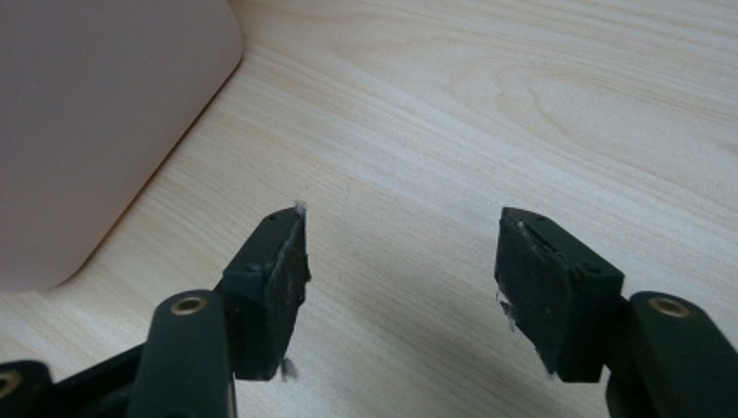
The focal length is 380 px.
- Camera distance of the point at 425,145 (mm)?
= 149
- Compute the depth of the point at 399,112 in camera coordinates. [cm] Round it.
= 16
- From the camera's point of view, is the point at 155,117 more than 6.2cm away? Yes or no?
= Yes.
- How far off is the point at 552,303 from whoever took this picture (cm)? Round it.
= 7
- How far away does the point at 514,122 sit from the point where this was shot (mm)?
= 147
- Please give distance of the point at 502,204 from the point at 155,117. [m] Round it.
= 0.14
